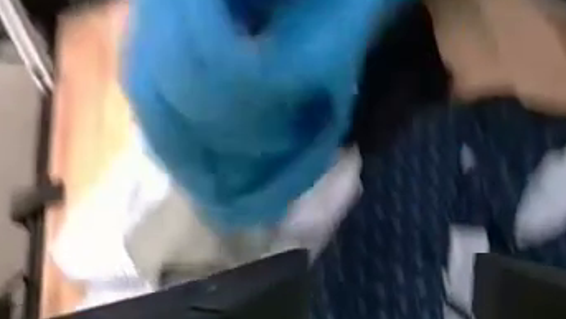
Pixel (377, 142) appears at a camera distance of 15.0 inches.
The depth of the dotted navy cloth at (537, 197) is 12.6 inches.
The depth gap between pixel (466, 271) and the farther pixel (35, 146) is 11.6 inches.
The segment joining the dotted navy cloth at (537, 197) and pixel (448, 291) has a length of 3.3 inches.
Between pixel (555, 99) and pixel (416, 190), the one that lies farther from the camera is pixel (555, 99).
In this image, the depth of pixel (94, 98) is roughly 23.8 inches.
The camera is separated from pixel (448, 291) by 11.8 inches.
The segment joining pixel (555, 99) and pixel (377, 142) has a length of 5.8 inches.
